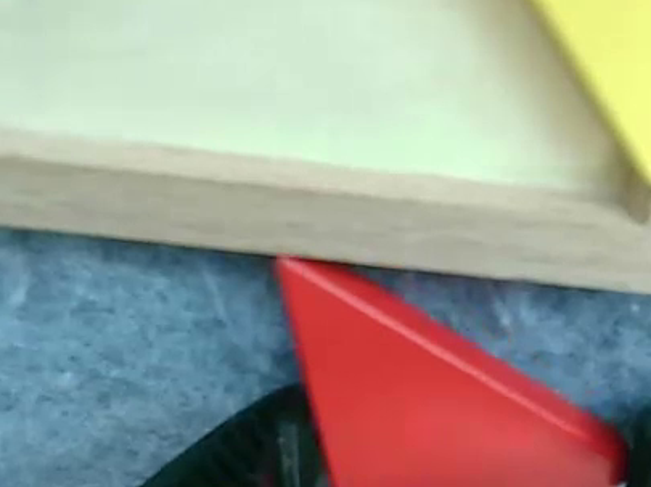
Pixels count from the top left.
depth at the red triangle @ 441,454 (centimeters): 10.8
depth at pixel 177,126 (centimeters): 9.2
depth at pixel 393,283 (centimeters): 10.3
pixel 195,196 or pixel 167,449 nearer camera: pixel 195,196
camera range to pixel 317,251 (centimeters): 9.5
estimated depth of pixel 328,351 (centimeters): 10.0
